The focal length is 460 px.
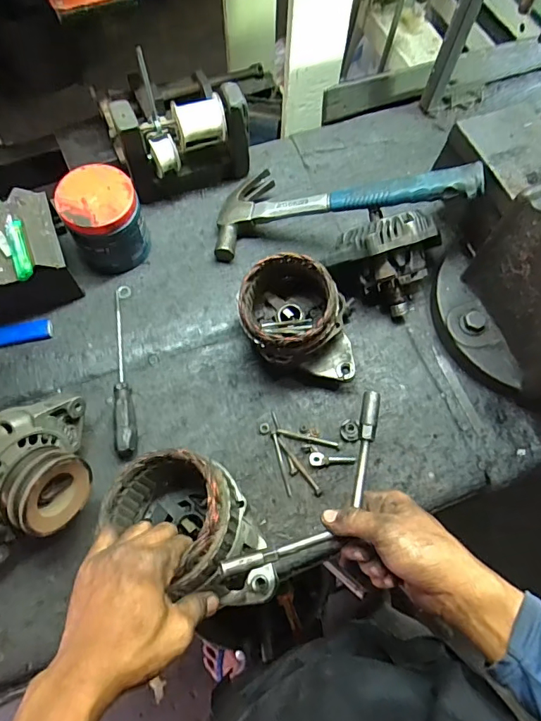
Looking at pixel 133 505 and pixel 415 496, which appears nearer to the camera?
pixel 133 505

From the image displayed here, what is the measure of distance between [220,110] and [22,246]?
0.29m

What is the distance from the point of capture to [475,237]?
0.59 m

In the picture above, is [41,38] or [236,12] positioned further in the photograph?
[41,38]

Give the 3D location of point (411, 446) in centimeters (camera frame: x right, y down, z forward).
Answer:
(16.9, 10.4, 55.4)

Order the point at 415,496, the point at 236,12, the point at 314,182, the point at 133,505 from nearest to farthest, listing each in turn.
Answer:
the point at 133,505 < the point at 415,496 < the point at 314,182 < the point at 236,12

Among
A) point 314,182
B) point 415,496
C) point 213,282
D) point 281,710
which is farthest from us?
point 314,182

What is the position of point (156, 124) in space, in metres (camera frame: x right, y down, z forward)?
(-0.142, -0.294, 0.576)

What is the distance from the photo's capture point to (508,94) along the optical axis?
0.81m

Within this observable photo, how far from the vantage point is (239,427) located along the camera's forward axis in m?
0.56

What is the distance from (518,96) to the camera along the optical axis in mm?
807

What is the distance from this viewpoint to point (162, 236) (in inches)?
26.12

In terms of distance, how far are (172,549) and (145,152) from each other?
0.49 metres

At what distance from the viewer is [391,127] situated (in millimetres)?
760

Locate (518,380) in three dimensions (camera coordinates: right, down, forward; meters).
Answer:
(0.294, 0.024, 0.547)

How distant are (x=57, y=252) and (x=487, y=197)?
1.683ft

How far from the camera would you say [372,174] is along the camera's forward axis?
0.73m

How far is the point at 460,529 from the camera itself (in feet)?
5.17

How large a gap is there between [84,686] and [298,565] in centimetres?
25.5

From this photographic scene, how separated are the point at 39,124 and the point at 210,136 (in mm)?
1939

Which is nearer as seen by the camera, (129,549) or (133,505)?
(129,549)

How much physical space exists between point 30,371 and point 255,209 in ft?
1.18

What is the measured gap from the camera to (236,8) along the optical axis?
0.99 meters
